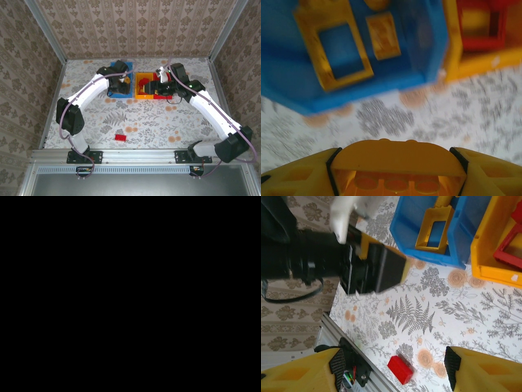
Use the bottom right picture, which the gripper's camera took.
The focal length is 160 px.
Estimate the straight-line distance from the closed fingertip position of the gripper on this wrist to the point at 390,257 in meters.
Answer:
0.119

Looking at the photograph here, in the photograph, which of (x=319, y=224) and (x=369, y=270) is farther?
(x=319, y=224)

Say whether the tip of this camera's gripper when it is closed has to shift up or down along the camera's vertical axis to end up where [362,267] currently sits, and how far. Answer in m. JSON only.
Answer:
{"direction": "up", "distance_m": 0.066}

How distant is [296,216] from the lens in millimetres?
581

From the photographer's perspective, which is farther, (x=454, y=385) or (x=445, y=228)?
(x=445, y=228)

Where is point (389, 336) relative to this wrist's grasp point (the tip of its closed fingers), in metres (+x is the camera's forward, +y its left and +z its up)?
(0.358, 0.011, -0.084)

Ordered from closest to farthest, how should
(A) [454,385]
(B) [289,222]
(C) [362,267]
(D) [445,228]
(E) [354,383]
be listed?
1. (A) [454,385]
2. (B) [289,222]
3. (C) [362,267]
4. (D) [445,228]
5. (E) [354,383]

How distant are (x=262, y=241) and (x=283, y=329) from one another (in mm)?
662

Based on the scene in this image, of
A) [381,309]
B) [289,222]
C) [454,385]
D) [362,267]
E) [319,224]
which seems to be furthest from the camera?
[319,224]

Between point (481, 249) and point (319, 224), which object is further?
point (319, 224)

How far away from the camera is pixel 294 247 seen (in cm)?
15.7

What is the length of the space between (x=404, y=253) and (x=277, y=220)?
280 millimetres

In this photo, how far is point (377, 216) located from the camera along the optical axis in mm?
575

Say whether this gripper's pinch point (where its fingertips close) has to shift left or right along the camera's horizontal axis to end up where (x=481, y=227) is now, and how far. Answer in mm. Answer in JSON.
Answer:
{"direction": "right", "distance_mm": 136}

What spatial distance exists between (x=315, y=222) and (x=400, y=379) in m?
0.638

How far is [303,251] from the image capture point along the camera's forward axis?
16.3 cm

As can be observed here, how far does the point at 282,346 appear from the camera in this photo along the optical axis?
687mm

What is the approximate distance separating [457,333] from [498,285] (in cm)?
11.8

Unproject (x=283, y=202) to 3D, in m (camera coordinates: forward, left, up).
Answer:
(0.127, 0.088, 0.074)

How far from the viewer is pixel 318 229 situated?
643 mm

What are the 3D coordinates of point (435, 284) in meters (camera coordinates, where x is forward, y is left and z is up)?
(0.373, -0.101, 0.023)

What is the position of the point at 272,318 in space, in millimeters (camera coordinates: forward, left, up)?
(630, 482, -96)

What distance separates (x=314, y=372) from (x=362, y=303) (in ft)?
1.652

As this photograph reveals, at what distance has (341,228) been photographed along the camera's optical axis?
0.168 meters

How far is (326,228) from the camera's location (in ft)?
2.170

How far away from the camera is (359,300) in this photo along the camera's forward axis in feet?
1.882

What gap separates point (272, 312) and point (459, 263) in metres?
0.698
